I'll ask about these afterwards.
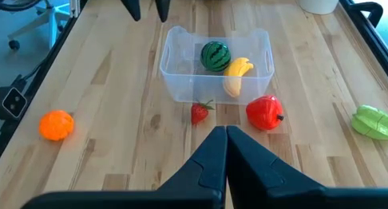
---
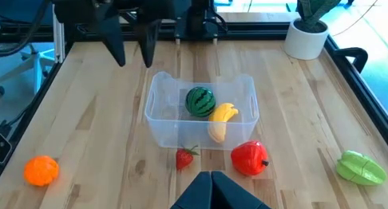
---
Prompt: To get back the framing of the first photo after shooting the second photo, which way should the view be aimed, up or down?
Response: Down.

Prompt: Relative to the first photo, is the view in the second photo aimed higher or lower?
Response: Higher.

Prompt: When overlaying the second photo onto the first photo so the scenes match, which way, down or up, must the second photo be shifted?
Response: Up.

